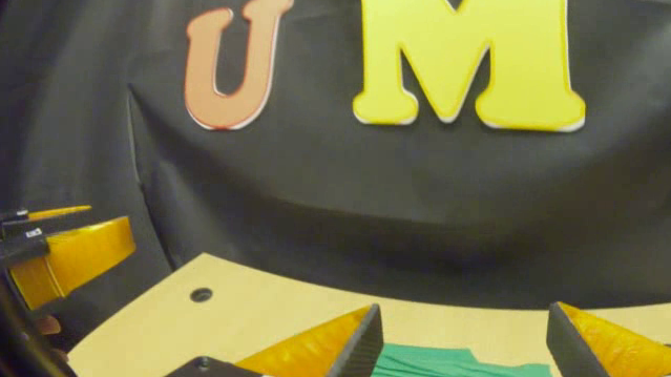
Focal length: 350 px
- Estimate how far from the lens pixel column 382, row 137 is. (Unit: cm) Number only.
= 50.4
- Find the real distance, not the image one, between pixel column 232, row 319 and pixel column 623, row 187. (Unit: cm) Number only.
= 66.2
- Please report the distance between the lens and pixel column 623, row 187. (Unit: cm) Number only.
= 33.7
